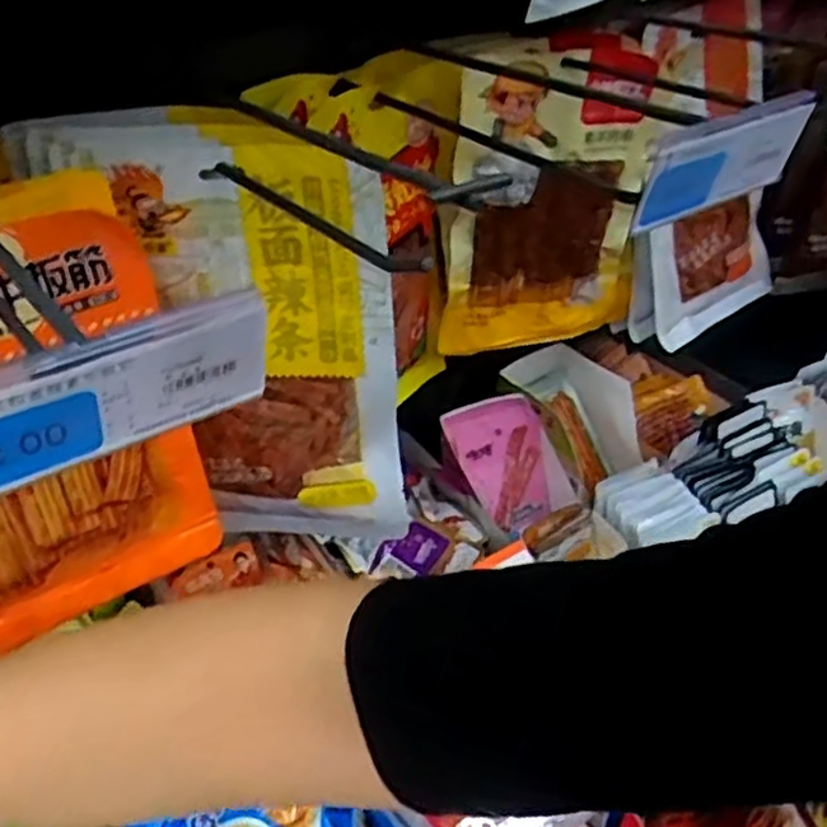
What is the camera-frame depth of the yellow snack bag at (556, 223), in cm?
67.7
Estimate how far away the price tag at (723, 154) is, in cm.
37.4
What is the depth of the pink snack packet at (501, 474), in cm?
78.7
